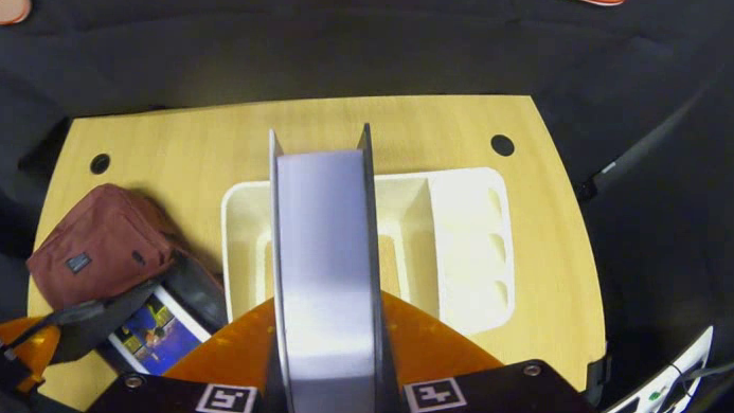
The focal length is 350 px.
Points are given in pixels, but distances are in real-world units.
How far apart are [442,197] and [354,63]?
307 millimetres

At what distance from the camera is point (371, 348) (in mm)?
116

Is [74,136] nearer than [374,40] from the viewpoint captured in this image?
No

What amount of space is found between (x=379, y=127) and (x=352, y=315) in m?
0.561

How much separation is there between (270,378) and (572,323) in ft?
2.090

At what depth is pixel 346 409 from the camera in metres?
0.109

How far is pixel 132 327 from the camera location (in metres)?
0.402

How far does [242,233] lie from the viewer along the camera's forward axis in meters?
0.435

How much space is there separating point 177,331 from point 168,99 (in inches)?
19.51

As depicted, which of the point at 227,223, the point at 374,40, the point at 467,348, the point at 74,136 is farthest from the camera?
the point at 74,136

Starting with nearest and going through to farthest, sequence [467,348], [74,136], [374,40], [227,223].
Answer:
1. [467,348]
2. [227,223]
3. [374,40]
4. [74,136]

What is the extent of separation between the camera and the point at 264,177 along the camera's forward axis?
0.586 m

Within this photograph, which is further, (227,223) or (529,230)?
(529,230)

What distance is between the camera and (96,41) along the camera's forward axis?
0.342 m

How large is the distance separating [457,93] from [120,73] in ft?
2.212

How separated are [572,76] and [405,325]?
2.487 ft

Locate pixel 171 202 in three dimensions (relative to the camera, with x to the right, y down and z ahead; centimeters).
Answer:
(-35.7, 0.3, 55.2)

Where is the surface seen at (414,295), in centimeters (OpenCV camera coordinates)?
(7.4, 15.4, 49.3)

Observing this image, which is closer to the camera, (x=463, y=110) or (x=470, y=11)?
(x=470, y=11)

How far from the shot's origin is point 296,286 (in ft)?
0.389

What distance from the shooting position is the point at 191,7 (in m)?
0.332

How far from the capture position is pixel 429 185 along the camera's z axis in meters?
0.412

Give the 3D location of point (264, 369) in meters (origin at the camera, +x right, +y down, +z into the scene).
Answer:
(-0.030, 0.061, 0.094)
